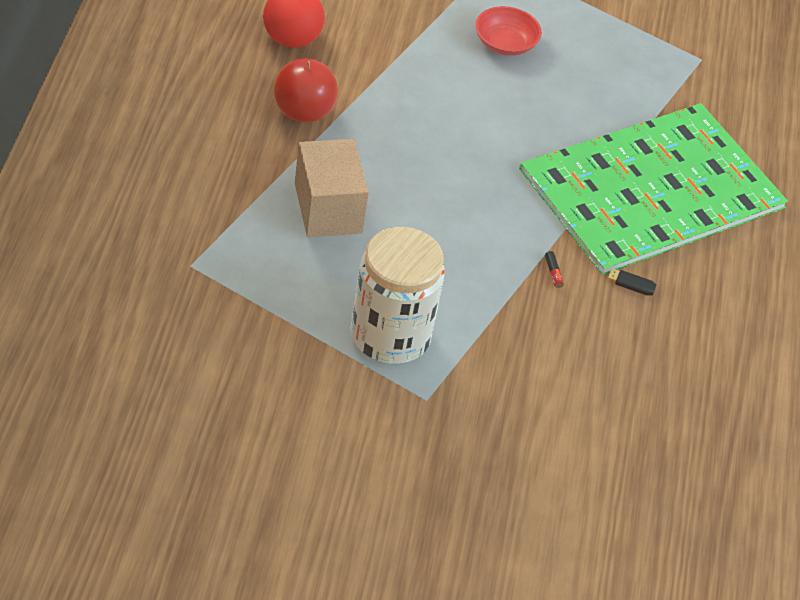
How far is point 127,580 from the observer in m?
1.66

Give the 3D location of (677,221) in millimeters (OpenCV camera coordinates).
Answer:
(302, -86, 2016)

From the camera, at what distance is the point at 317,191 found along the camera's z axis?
190.7 centimetres

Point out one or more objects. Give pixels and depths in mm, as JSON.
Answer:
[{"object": "plug", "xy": [632, 282], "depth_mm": 1951}, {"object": "bowl", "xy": [508, 30], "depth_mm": 2198}]

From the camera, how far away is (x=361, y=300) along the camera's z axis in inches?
71.14

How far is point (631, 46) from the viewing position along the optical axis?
2211mm

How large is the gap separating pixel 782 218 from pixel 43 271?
2.652 feet

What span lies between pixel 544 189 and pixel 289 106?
294 millimetres

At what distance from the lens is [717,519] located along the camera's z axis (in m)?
1.78

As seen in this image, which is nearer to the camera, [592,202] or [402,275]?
[402,275]

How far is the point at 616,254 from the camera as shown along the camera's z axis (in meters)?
1.97

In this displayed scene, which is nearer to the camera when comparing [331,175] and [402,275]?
[402,275]

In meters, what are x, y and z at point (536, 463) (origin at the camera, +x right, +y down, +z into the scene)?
(0.133, 0.159, 1.795)

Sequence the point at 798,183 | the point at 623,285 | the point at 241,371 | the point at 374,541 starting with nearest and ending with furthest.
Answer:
the point at 374,541 < the point at 241,371 < the point at 623,285 < the point at 798,183

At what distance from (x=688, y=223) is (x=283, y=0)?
52.1 centimetres

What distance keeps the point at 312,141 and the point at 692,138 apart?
0.45 meters

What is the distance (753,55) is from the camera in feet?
7.31

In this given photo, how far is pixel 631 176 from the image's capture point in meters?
2.05
